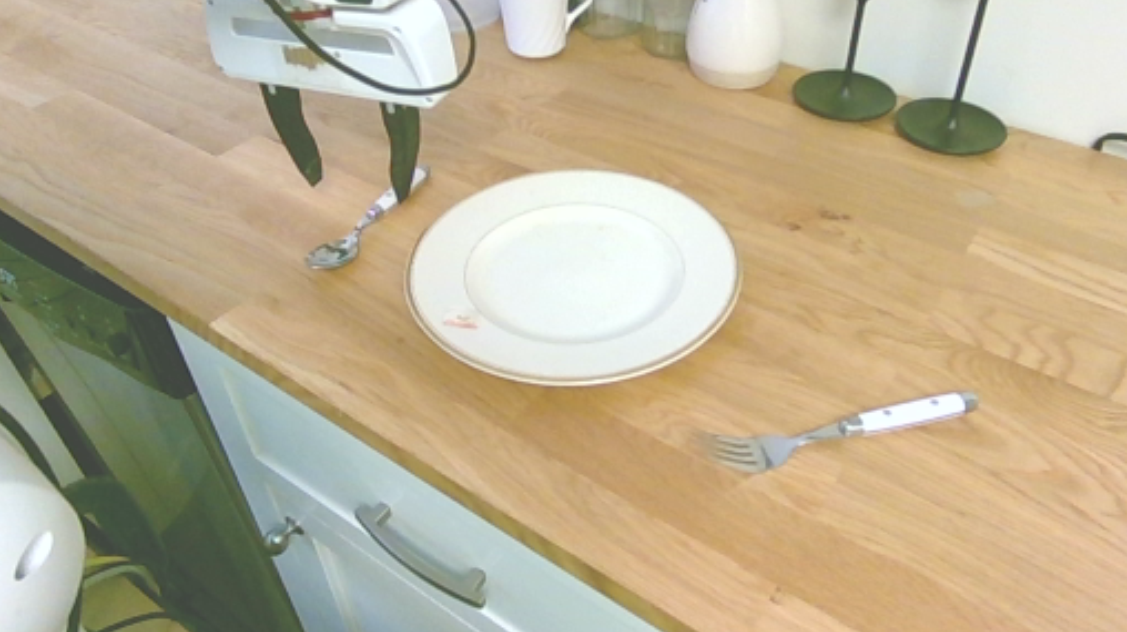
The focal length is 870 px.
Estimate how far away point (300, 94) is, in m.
0.696
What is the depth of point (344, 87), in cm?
64.8
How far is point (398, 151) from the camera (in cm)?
67.6
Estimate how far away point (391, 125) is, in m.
0.662
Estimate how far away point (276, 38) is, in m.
0.645
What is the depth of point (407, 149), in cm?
68.2
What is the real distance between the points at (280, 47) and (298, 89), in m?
0.050
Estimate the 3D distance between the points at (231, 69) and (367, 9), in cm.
16.1
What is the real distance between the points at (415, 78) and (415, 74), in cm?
0.4
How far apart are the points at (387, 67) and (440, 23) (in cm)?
5.0
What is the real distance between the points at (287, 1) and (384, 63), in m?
0.075
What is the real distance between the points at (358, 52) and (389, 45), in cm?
2.7
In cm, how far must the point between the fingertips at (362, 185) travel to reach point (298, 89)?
9.1
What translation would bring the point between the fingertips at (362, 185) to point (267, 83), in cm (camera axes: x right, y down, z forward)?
-6.2, -7.7, -4.4
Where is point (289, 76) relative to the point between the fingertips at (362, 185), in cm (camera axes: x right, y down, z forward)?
-3.7, -7.7, -6.7
